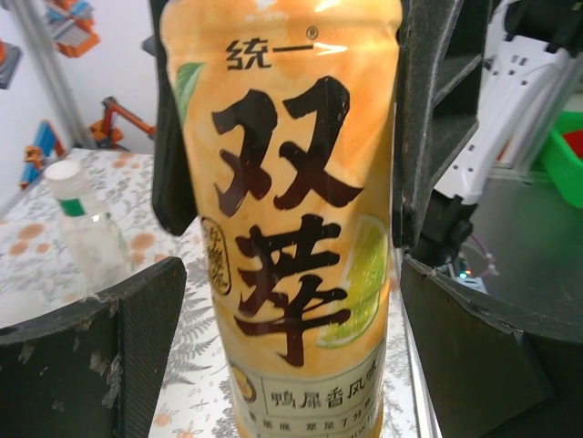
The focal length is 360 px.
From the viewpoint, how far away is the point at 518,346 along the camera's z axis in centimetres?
7.0

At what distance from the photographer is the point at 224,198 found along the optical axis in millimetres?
88

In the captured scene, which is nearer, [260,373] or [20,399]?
[20,399]

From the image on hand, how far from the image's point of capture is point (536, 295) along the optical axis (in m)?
0.54

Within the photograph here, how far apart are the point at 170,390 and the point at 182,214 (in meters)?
0.40

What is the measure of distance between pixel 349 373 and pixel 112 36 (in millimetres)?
817

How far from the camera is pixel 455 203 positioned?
457 mm

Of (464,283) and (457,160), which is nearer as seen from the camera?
(457,160)

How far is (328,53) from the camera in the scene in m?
0.07

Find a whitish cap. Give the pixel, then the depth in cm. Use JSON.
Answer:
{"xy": [61, 171], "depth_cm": 40.8}

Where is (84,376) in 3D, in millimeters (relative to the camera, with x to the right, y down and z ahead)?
(-45, 34, 78)

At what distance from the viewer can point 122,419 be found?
95mm

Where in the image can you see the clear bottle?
(86, 232)

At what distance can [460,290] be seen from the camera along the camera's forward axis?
0.344ft

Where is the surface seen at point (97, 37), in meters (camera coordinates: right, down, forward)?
(-0.384, -0.367, 0.713)

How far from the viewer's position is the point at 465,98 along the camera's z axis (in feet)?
0.42

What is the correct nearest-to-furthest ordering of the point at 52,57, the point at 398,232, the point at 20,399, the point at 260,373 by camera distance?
the point at 20,399 < the point at 398,232 < the point at 260,373 < the point at 52,57

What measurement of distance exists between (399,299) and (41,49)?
0.83m
